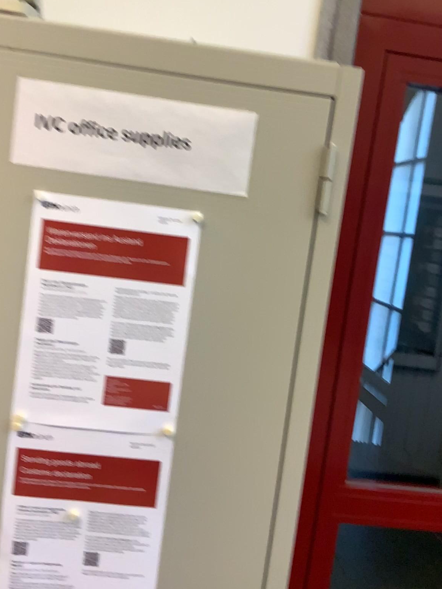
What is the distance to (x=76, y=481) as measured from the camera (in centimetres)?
80

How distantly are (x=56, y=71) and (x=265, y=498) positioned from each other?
2.02ft

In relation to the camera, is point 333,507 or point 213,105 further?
point 333,507

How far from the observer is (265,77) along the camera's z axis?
0.75 metres

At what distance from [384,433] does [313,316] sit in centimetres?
426

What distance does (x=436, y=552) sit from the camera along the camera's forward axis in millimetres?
3457

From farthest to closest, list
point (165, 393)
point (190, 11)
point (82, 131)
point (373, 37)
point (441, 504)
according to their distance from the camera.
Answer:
point (441, 504) → point (373, 37) → point (190, 11) → point (165, 393) → point (82, 131)

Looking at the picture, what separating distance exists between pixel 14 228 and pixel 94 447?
0.30 meters

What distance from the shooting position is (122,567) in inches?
32.6

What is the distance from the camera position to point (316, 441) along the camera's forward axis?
1.45 meters

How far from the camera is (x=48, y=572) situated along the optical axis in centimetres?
82

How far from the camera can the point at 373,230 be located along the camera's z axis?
1441mm

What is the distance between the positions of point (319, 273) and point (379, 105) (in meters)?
0.72

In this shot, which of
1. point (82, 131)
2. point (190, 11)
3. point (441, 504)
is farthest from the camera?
point (441, 504)

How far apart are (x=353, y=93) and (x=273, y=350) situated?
35 centimetres

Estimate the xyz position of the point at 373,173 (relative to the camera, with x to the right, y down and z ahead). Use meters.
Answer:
(0.35, -0.28, 1.39)

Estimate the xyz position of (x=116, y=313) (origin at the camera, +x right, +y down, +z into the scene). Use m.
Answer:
(-0.13, 0.02, 0.78)

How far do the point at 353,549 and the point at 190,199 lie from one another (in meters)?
3.12

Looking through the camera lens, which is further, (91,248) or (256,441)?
(256,441)

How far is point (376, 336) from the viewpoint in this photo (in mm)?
4389

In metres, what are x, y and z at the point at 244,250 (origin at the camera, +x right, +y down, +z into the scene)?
(0.03, -0.06, 0.78)

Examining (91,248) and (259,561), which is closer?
(91,248)

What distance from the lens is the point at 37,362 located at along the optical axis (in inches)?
30.7
